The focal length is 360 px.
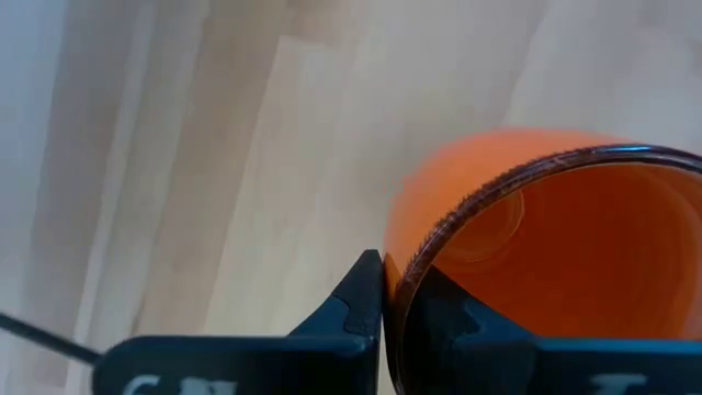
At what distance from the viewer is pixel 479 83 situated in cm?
20.4

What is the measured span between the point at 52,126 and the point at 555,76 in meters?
0.323

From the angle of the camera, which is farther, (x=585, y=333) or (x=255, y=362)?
(x=585, y=333)

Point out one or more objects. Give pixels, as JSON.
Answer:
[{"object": "bright orange mug", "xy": [527, 243]}]

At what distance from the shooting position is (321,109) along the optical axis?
216 millimetres

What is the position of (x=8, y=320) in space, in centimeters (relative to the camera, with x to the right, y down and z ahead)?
(-25.9, 8.9, 26.4)

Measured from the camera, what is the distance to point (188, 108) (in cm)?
22.7

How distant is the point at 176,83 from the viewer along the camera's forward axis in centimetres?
22.5

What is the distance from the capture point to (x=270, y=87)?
8.60 inches

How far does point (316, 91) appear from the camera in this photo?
215 mm

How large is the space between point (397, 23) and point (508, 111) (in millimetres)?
82

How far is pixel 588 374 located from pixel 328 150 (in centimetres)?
19.4

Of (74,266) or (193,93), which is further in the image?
(74,266)

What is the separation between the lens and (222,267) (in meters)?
0.239

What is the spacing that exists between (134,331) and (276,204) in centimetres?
14.5

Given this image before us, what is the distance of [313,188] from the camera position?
224 mm

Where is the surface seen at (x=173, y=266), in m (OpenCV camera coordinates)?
(-0.124, 0.044, 0.243)

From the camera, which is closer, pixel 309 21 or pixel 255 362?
pixel 255 362
